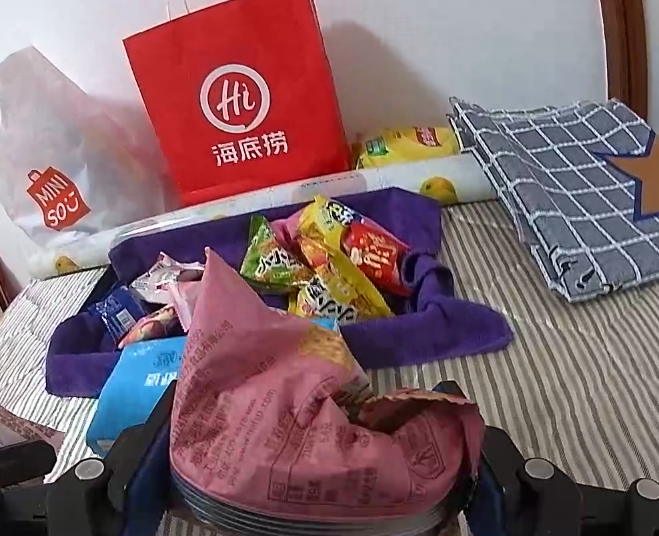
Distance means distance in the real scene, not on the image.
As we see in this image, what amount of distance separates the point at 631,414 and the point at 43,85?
2.197ft

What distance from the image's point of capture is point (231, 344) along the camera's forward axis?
0.313 ft

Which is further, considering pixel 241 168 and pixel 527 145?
pixel 241 168

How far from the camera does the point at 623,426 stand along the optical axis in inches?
7.61

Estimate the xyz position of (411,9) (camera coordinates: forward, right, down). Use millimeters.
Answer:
(485, 118, -363)

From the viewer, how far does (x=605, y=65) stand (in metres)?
0.496

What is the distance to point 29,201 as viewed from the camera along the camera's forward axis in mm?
476

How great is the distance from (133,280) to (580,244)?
454mm

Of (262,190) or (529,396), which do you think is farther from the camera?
(262,190)

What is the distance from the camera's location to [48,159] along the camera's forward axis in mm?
425

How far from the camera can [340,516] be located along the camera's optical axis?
2.88 inches

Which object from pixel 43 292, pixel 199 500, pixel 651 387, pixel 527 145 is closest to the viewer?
pixel 199 500

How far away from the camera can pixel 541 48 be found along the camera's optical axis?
1.636 feet

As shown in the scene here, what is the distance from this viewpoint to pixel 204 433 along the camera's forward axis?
0.270 feet

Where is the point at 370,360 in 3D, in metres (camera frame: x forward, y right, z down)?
(0.277, 0.028, 0.063)

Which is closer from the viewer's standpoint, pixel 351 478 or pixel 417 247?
pixel 351 478

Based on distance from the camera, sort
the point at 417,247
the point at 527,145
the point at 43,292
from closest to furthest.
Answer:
the point at 417,247, the point at 527,145, the point at 43,292

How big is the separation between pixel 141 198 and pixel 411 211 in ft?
1.155

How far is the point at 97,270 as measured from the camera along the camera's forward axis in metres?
0.504

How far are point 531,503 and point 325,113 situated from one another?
44.2 cm

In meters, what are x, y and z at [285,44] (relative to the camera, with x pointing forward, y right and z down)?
(0.398, -0.046, -0.244)

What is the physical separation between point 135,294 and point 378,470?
36.7 cm

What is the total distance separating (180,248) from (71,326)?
0.161 metres
